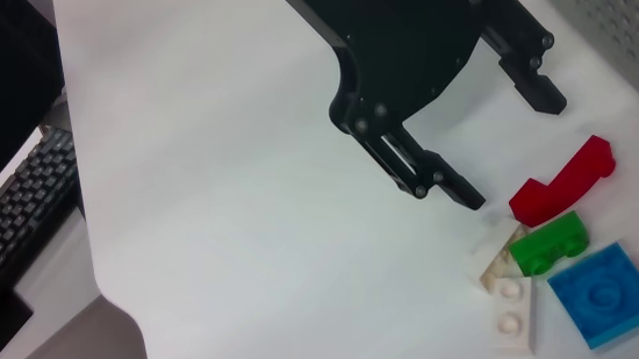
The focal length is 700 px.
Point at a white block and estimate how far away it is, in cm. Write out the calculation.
Location: (511, 293)
Opposite edges: (512, 279), (512, 353)
Size in the image = 353 - 279 = 74 px
Physical size ≈ 3.2 cm
Depth = focal length * physical size / size in the image = 700 * 3.2 / 74 = 30.3 cm
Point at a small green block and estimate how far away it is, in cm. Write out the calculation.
Location: (564, 238)
Opposite edges: (518, 263), (584, 228)
Size in the image = sqrt((584 - 518)^2 + (263 - 228)^2) = 75 px
Physical size ≈ 3.1 cm
Depth = focal length * physical size / size in the image = 700 * 3.1 / 75 = 28.9 cm
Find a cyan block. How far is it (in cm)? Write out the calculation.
Location: (608, 299)
Opposite edges: (584, 259), (628, 330)
Size in the image = sqrt((628 - 584)^2 + (330 - 259)^2) = 84 px
Physical size ≈ 3.3 cm
Depth = focal length * physical size / size in the image = 700 * 3.3 / 84 = 27.5 cm
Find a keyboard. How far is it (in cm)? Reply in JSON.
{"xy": [37, 200], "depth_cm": 82.3}
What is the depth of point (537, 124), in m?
0.34
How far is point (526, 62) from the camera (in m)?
0.30
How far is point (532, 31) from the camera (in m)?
0.29
